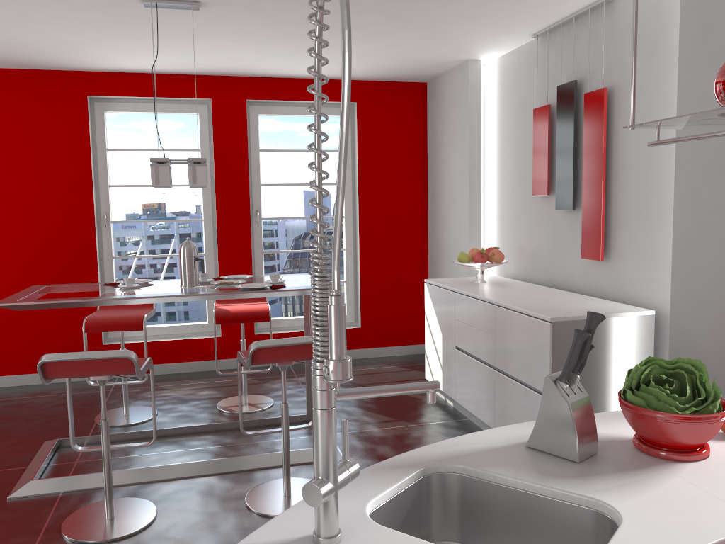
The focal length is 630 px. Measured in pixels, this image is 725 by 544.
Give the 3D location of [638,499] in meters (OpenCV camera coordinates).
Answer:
(0.52, 0.43, 1.20)

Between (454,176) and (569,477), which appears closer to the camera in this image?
(569,477)

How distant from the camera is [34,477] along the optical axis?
10.9ft

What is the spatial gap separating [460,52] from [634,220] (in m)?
2.05

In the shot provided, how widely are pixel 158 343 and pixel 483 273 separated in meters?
2.92

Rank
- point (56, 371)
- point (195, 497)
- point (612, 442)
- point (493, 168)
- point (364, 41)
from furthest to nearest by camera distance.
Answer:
point (493, 168)
point (364, 41)
point (195, 497)
point (56, 371)
point (612, 442)

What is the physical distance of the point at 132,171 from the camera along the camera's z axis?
215 inches

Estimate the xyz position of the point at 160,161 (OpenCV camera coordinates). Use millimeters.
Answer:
(-1117, -608, 3469)

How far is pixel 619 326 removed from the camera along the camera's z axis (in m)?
3.22

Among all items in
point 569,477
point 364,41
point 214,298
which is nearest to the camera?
point 569,477

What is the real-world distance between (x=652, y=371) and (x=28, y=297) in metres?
3.07

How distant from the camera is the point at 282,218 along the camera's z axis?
583 centimetres

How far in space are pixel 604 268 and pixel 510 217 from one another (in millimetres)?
1214

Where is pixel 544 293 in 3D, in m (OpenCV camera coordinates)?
(1.14, 0.14, 3.95)

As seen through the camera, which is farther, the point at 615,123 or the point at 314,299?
the point at 615,123

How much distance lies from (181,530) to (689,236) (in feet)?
8.70

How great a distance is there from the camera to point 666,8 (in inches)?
126

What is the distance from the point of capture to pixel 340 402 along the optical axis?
184 inches

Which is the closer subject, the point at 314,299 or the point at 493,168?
the point at 314,299

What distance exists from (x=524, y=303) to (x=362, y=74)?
2.89 m

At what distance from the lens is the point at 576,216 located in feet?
13.2

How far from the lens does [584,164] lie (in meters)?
3.82

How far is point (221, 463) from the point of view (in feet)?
11.5
